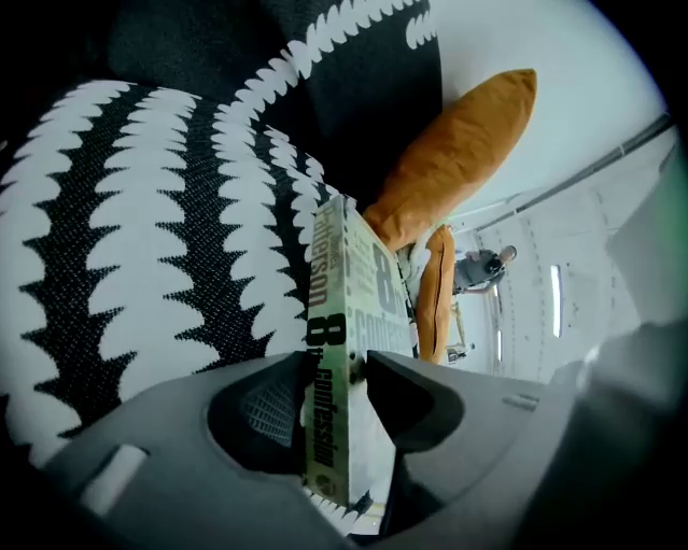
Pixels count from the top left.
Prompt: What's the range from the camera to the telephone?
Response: I can't see the telephone here.

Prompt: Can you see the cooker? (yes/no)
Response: No.

Prompt: Point to a book, then give the depth in cm.
Response: (331,324), 10.0 centimetres

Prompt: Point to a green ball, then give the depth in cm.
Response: This photo doesn't show any green ball.

